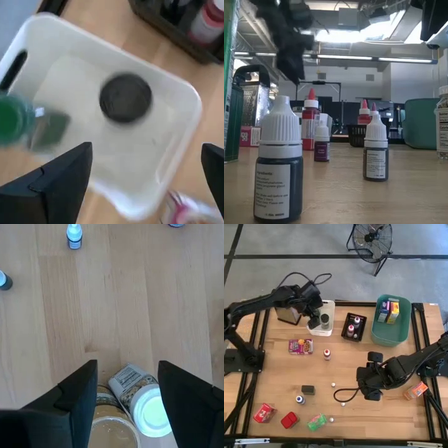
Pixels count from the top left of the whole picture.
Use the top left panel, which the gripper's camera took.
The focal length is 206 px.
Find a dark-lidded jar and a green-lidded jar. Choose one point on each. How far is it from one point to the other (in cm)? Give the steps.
Dark-lidded jar: at (125, 98), depth ≈ 16.5 cm
Green-lidded jar: at (2, 119), depth ≈ 16.1 cm
Difference across the image ≈ 9.9 cm
Depth difference = 16.5 - 16.1 = 0.4 cm
Total distance = √(difference across the image² + depth difference²) = √(9.9² + 0.4²) = 9.9 cm
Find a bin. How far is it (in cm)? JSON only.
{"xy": [188, 100], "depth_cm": 21.3}
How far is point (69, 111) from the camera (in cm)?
27.1
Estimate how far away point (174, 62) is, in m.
0.28
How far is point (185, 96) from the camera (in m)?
0.21
